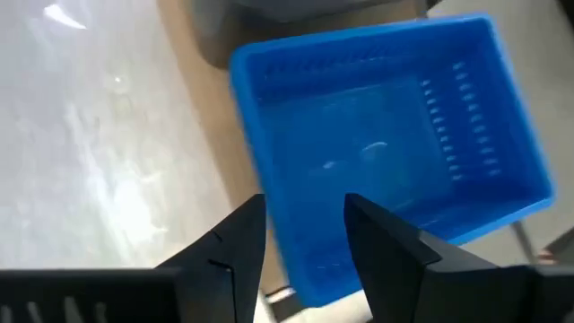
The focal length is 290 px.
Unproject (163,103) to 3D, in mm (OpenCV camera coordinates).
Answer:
(-142, -67, 338)

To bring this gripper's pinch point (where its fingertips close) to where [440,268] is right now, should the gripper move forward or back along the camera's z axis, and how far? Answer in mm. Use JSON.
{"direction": "back", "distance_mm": 50}

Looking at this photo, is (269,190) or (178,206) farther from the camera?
(178,206)

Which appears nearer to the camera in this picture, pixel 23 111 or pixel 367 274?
pixel 367 274

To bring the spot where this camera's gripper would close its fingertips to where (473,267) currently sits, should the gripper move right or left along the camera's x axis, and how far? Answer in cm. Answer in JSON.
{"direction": "right", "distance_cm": 2.8}

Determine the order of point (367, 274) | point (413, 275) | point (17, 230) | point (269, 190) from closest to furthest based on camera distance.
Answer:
1. point (413, 275)
2. point (367, 274)
3. point (269, 190)
4. point (17, 230)

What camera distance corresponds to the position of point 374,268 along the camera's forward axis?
0.275 ft

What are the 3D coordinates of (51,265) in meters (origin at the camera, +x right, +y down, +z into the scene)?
(-0.232, 0.103, 0.286)

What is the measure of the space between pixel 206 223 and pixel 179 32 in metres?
0.234

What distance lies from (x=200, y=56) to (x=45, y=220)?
0.794 ft

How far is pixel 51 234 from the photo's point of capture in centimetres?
29.0

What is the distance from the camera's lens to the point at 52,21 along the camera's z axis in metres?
0.320

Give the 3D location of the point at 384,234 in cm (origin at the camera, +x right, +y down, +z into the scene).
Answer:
(2.6, 1.9, 7.7)

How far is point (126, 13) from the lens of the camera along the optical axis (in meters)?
0.343

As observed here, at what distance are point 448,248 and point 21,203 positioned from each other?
37.3cm

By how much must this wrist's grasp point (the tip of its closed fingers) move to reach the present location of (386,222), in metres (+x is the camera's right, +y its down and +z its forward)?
(0.017, -0.001, -0.028)

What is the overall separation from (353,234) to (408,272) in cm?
3.2

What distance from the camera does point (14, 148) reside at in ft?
0.959

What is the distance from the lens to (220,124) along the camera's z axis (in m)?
0.352

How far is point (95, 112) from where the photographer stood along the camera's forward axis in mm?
317

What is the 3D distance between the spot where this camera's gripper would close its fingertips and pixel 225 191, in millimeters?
247

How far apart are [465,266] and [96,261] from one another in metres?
0.341

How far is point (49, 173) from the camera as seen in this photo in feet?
0.975

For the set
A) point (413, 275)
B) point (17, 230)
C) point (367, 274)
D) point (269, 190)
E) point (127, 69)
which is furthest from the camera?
point (127, 69)

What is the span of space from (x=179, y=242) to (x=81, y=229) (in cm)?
9.9

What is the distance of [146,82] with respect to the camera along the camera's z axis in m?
0.337

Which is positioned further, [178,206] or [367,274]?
[178,206]
